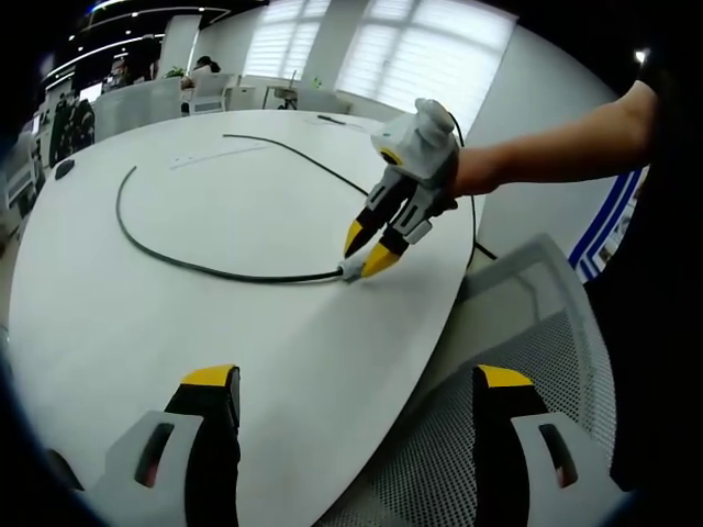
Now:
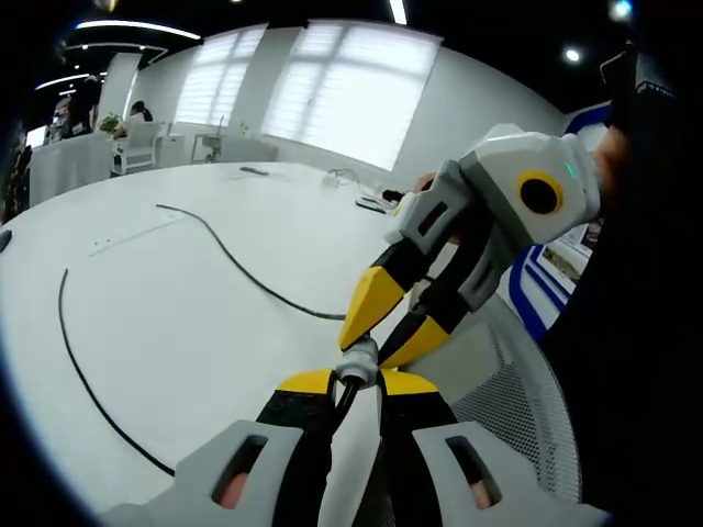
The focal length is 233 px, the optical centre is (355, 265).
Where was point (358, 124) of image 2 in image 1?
[434, 89]
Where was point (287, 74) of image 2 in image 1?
[360, 35]
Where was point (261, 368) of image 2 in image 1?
[336, 262]
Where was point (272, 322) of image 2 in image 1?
hidden
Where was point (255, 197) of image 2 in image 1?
[334, 139]
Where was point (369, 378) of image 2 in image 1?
moved
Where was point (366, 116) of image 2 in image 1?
[442, 82]
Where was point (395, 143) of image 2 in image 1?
[471, 112]
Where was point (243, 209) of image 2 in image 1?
[323, 146]
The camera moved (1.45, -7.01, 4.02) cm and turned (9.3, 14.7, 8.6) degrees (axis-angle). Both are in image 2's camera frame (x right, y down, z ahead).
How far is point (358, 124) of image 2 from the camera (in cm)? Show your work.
In image 1: (434, 89)
Lens distortion: too large to triangulate
Estimated depth ≈ 219.4 cm
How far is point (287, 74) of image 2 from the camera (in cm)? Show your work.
In image 1: (360, 35)
Lens distortion: too large to triangulate
Estimated depth ≈ 213.6 cm
